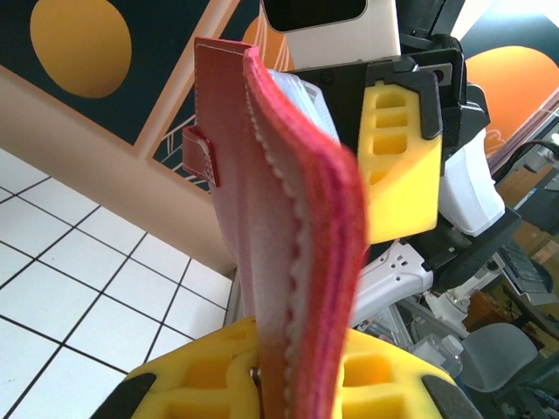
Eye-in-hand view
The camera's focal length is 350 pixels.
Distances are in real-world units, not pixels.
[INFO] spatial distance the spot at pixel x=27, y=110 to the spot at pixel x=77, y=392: 0.546 metres
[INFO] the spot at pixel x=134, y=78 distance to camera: 0.635 metres
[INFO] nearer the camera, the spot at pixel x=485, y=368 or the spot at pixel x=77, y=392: The spot at pixel x=77, y=392
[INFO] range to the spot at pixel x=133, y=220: 0.731 metres
